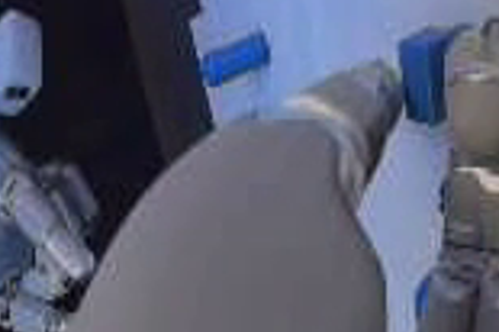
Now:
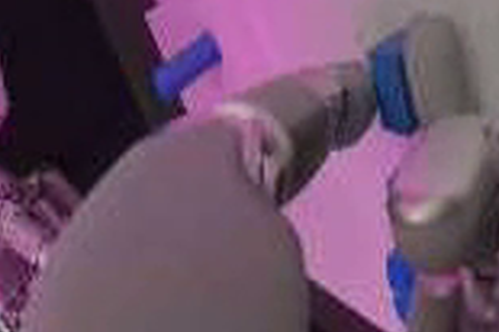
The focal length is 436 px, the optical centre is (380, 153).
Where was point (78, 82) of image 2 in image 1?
[100, 92]
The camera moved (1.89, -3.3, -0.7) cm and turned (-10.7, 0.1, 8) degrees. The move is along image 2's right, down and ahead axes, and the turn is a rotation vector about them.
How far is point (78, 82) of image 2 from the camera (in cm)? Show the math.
Same point in image 1: (100, 92)
Lens distortion: too large to triangulate
Estimated depth ≈ 55.7 cm
